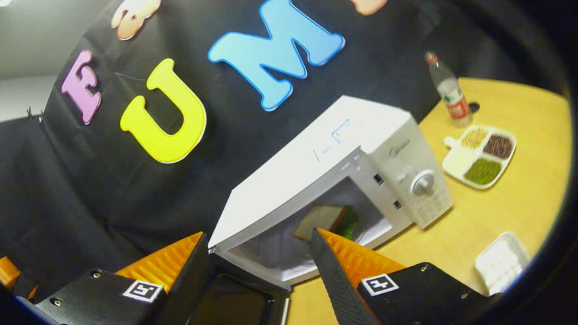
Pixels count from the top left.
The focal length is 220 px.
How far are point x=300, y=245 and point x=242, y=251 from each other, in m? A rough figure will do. 0.15
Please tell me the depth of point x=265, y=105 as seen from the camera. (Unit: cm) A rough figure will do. 58
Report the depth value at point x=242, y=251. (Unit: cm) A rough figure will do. 40
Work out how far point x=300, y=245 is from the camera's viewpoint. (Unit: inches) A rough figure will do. 19
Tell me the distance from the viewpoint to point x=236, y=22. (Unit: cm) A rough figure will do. 50
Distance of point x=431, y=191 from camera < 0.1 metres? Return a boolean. false
